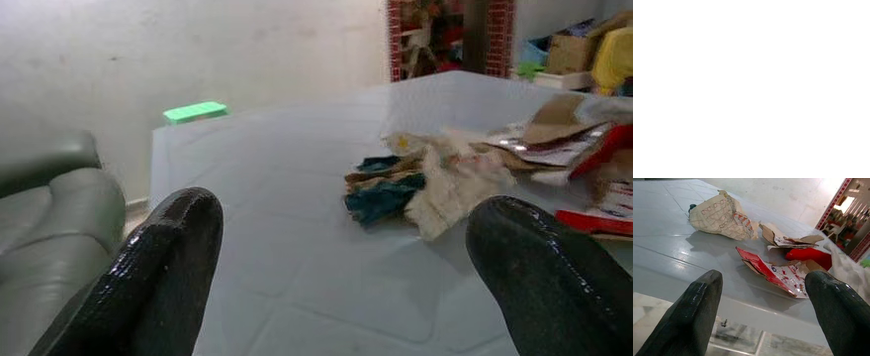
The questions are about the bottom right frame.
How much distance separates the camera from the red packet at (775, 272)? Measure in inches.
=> Somewhere near 9 inches.
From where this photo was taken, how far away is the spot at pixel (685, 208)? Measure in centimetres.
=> I'd say 36 centimetres.
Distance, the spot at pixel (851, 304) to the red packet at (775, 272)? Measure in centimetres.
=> Straight line: 17 centimetres.
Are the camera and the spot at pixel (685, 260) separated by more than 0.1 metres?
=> yep
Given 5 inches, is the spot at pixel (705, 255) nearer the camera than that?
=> nope
